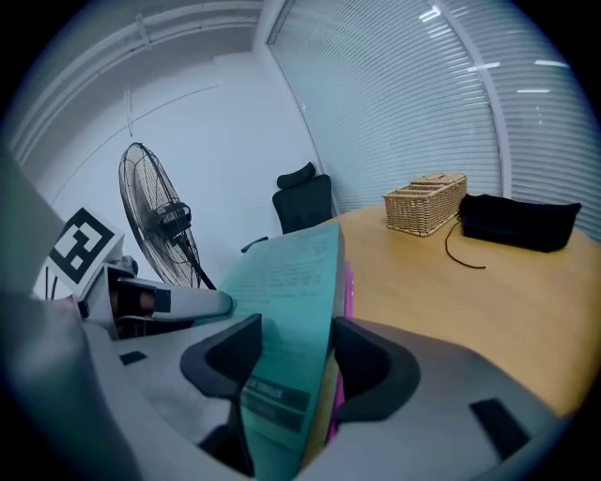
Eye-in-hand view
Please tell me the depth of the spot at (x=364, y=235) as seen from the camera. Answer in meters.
0.358 meters
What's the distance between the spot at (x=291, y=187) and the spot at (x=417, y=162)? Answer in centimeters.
85.8 centimeters
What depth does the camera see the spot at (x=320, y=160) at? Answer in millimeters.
982 millimeters
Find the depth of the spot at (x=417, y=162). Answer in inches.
18.2 inches
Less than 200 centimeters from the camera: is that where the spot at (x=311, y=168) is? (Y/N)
Y
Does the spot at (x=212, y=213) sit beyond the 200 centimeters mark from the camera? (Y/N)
N
